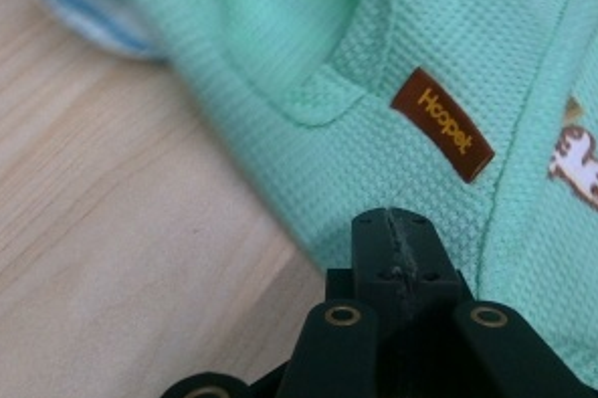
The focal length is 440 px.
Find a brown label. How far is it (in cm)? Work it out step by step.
Pixel: (423, 102)
Edges: (405, 84), (483, 165)
Apparent size = sqrt((483 - 405)**2 + (165 - 84)**2) = 112 px
Real size ~ 2.6 cm
Distance = focal length * real size / apparent size = 440 * 2.6 / 112 = 10.2 cm
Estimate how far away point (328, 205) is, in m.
0.097
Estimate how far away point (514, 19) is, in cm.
11.5
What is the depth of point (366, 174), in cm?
10.0
